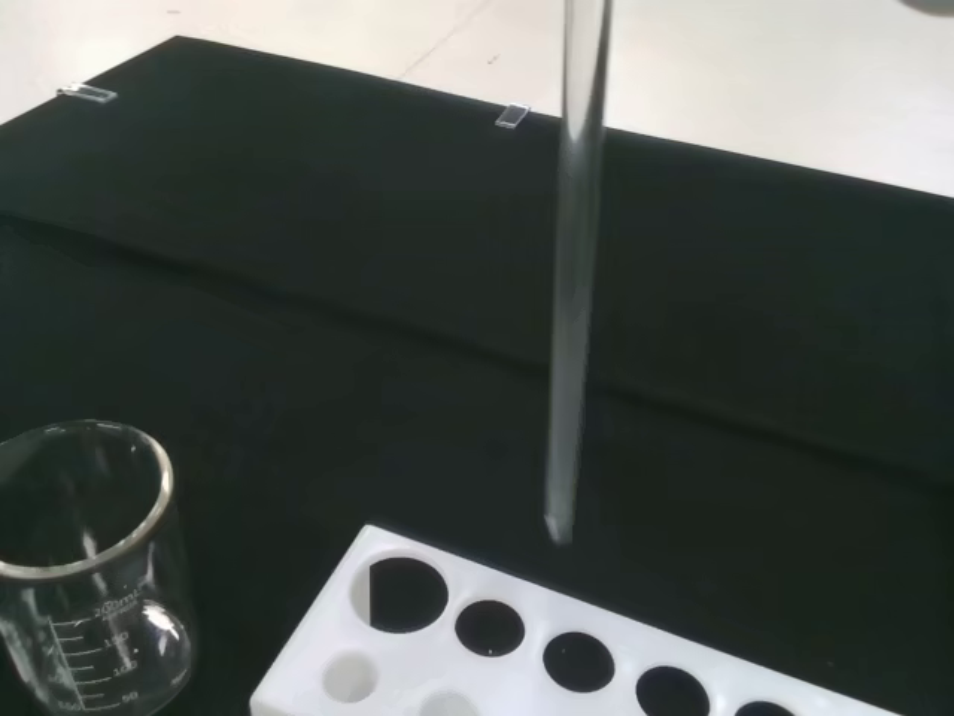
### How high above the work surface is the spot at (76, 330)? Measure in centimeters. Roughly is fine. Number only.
0

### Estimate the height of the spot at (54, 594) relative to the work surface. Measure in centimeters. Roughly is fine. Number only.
9

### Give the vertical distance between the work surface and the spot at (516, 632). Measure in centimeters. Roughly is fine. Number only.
8

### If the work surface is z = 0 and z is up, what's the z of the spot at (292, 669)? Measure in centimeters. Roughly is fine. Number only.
9

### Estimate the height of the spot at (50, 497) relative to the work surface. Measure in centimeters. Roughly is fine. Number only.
7

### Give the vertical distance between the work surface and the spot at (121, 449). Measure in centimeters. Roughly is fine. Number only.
9

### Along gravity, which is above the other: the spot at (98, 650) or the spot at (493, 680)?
spot at (493, 680)

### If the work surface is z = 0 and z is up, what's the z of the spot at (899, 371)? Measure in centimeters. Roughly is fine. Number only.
0

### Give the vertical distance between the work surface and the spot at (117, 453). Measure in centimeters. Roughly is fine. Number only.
9

